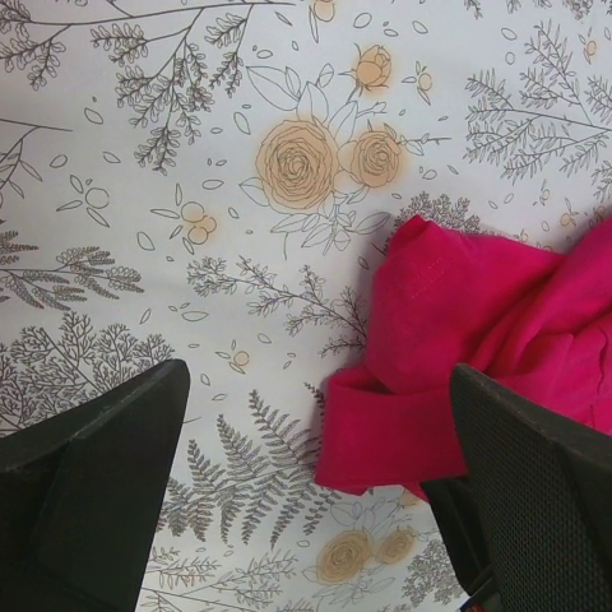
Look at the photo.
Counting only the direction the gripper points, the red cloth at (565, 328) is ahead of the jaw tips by 108 millimeters.
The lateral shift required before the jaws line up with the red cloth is 154 millimeters to the right.
